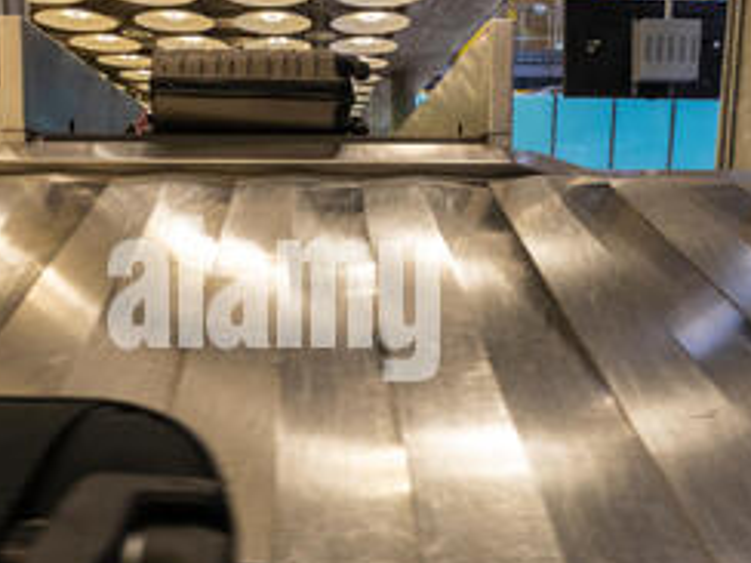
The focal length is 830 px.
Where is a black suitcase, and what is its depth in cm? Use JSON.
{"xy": [253, 90], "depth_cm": 249.3}
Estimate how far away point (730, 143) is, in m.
3.319
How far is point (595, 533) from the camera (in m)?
1.164
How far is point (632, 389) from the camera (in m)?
1.375
